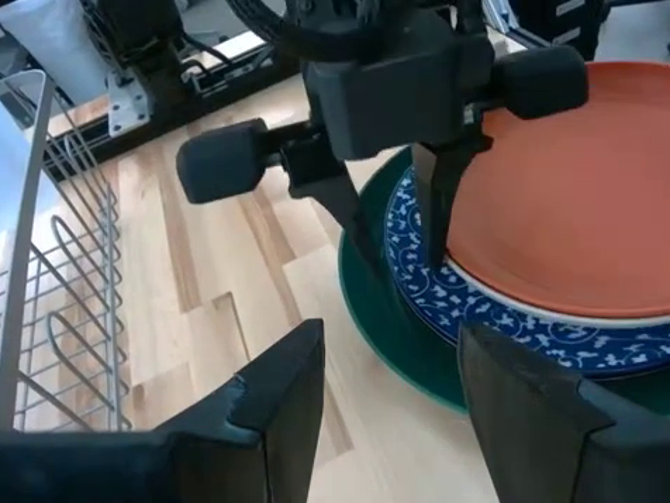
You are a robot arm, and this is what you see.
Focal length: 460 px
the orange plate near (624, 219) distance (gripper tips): 8.2 inches.
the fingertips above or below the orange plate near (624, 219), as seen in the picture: Below.
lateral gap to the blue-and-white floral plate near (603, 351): 4.4 inches right.
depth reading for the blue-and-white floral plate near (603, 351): 8.7 inches.
